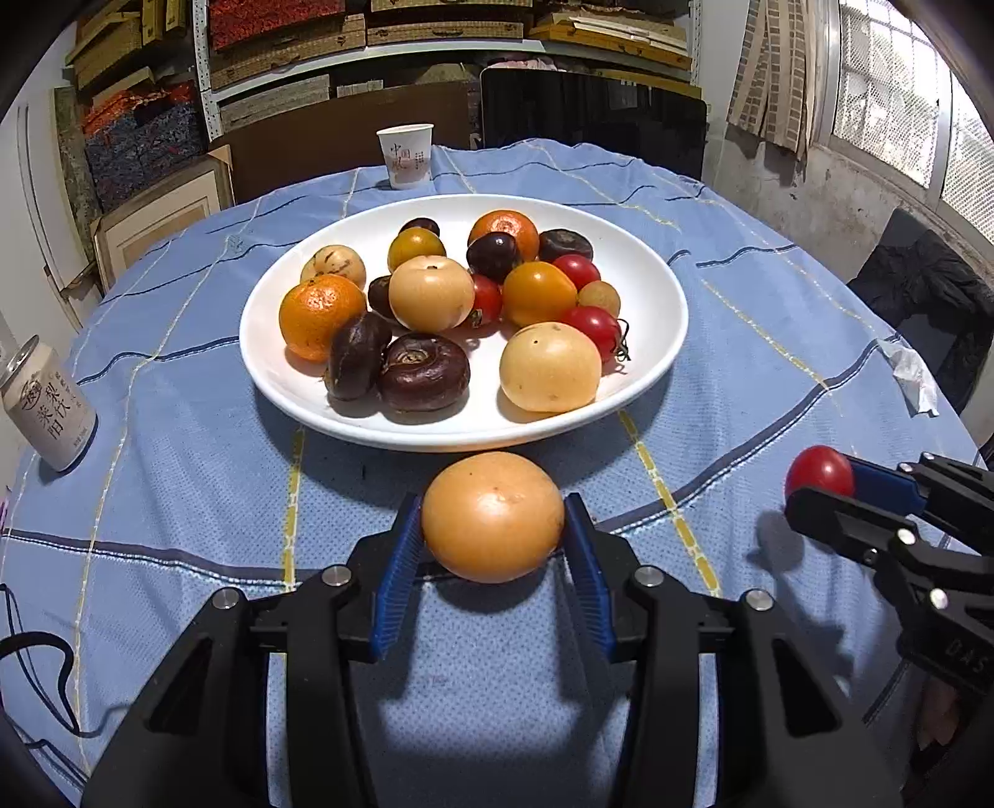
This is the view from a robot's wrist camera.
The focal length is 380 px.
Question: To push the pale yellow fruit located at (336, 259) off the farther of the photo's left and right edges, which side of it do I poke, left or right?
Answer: left

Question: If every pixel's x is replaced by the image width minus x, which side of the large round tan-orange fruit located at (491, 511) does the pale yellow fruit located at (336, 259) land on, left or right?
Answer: right

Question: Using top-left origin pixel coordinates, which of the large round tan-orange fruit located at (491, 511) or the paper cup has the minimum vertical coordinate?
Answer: the paper cup

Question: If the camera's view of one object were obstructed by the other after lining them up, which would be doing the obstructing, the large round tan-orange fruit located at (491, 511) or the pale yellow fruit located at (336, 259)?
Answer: the large round tan-orange fruit

